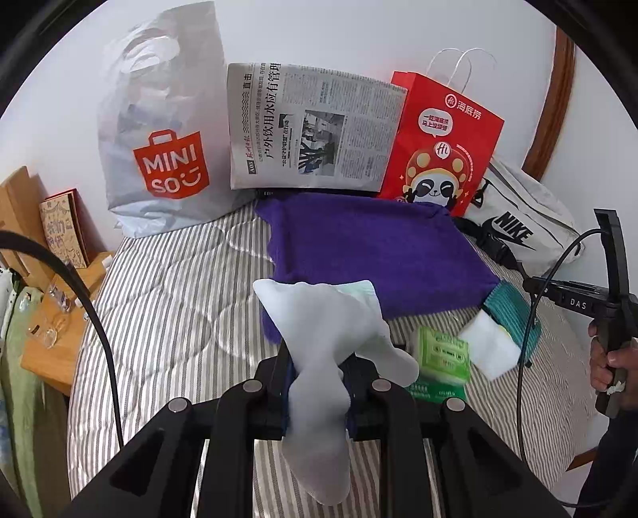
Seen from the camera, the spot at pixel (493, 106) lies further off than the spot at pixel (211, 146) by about 113 millimeters.
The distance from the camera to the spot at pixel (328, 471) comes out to 72 millimeters.
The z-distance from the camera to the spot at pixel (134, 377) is 180 millimeters.
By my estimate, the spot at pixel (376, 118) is 317 millimeters from the camera.
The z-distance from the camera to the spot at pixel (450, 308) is 302 millimeters.
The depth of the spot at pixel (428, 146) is 358 millimeters.
